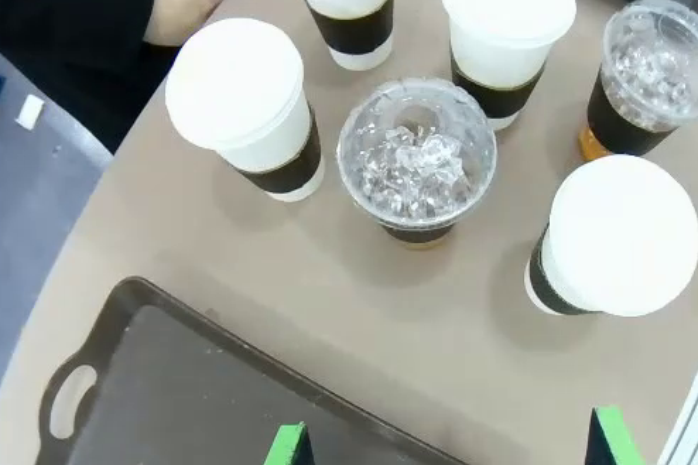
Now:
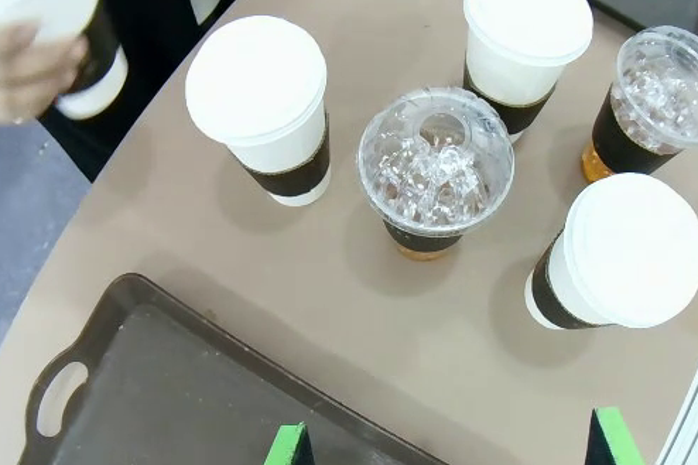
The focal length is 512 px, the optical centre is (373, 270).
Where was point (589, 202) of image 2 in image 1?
[572, 189]
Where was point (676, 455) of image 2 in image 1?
[690, 436]
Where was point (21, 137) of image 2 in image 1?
[34, 142]
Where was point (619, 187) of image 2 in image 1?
[605, 170]
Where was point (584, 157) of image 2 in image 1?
[581, 137]
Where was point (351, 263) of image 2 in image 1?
[347, 256]
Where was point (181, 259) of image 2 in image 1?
[181, 259]
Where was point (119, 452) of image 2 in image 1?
[130, 452]
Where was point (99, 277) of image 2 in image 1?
[103, 282]
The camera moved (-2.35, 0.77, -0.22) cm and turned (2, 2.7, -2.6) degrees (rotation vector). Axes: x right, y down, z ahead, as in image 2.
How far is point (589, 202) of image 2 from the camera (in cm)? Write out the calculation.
Same point in image 1: (572, 189)
Lens distortion: too large to triangulate
Depth ≈ 26.9 cm
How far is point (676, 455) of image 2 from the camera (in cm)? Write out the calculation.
Same point in image 1: (690, 436)
Lens distortion: too large to triangulate
Depth ≈ 51.9 cm
